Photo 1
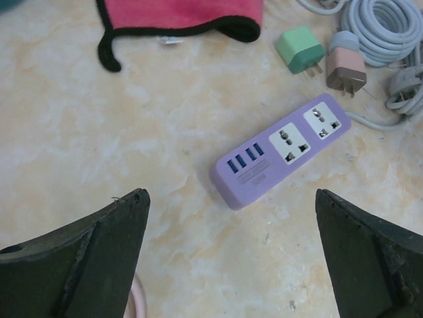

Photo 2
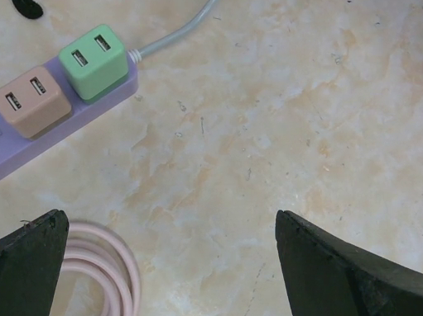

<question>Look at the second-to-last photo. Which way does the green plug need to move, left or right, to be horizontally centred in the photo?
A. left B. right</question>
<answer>A</answer>
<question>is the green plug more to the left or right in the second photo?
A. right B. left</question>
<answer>B</answer>
